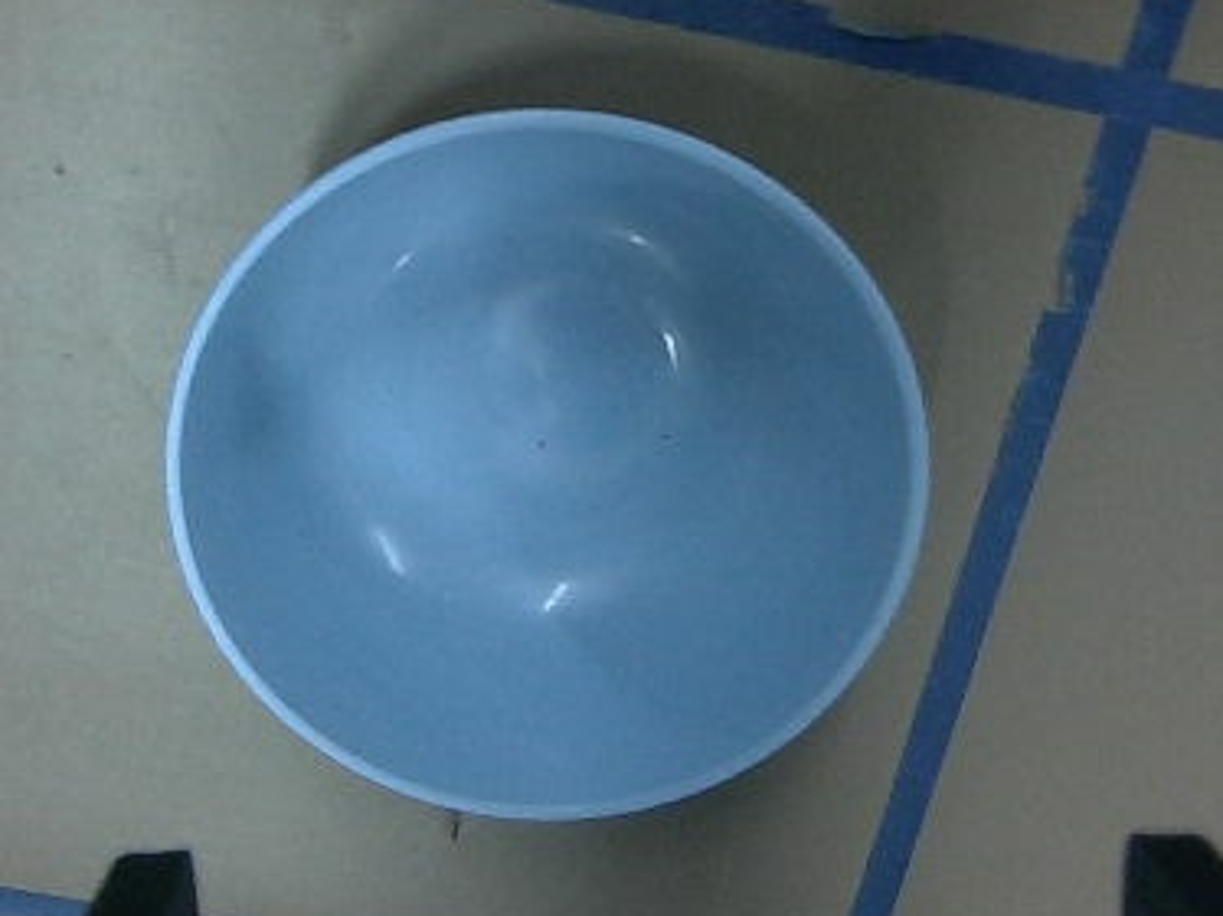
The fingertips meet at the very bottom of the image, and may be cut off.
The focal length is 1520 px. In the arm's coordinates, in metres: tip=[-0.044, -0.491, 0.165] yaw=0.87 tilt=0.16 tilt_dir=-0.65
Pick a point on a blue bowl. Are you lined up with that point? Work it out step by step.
Blue bowl: pixel (547, 443)
Going straight down, the gripper lands at: (588, 401)
Error right in the picture ≈ -0.009 m
Error up in the picture ≈ -0.010 m
Picture right, in the arm's axes = (cos(yaw), sin(yaw)) = (cos(0.87), sin(0.87)) = (0.645, 0.764)
Picture up, in the arm's axes = (-sin(yaw), cos(yaw)) = (-0.764, 0.645)
Move = error right · picture right + error up · picture up = -0.009 · (0.645, 0.764) + (-0.010) · (-0.764, 0.645) = (0.002, -0.013) m
New position = tip + move = (-0.044, -0.491) + (0.002, -0.013) = (-0.042, -0.504) m
Length of the move = √(0.002² + (-0.013)²) = 0.013 m
Lined up (within 0.02 m)? 0.013 < 0.02, so yes
